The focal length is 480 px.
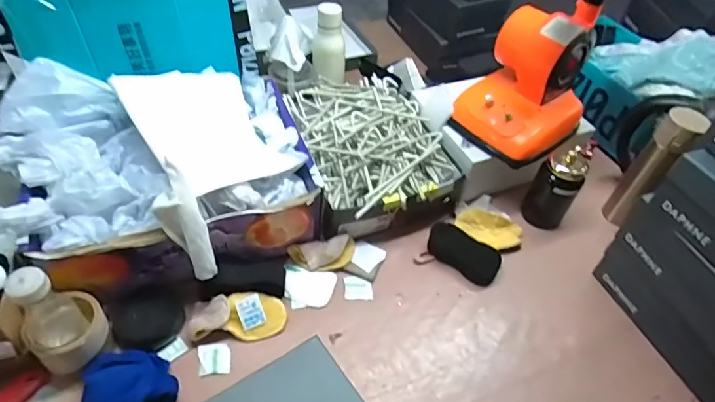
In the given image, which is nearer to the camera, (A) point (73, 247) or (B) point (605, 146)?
(A) point (73, 247)

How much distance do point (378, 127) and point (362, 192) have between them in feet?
0.413

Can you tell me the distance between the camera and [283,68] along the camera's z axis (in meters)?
0.961

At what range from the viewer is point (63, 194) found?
62.5cm

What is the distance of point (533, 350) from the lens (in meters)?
0.741

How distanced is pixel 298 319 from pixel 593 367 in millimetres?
449

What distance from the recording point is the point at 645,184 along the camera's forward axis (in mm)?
809

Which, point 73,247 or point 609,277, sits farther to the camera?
point 609,277

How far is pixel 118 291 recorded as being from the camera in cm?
68.9

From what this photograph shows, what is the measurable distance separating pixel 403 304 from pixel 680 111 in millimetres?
538

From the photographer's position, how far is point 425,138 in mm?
887

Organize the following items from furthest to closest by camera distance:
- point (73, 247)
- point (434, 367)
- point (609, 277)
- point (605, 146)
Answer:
1. point (605, 146)
2. point (609, 277)
3. point (434, 367)
4. point (73, 247)

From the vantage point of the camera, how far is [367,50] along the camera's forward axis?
4.079 ft

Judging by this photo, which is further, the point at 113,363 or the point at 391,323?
the point at 391,323

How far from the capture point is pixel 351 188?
82.1 cm

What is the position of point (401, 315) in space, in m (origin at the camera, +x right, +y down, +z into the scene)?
(0.069, 0.180, 0.752)

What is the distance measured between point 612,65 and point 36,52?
1.058 meters

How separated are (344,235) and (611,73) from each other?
0.670m

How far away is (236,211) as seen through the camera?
0.674m

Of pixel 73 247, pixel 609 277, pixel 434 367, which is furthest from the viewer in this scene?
pixel 609 277

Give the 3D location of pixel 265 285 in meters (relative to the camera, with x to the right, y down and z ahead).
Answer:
(-0.138, 0.128, 0.722)

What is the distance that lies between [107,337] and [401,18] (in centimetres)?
102.1

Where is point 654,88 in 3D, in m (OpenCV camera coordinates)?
(0.583, -0.221, 0.943)
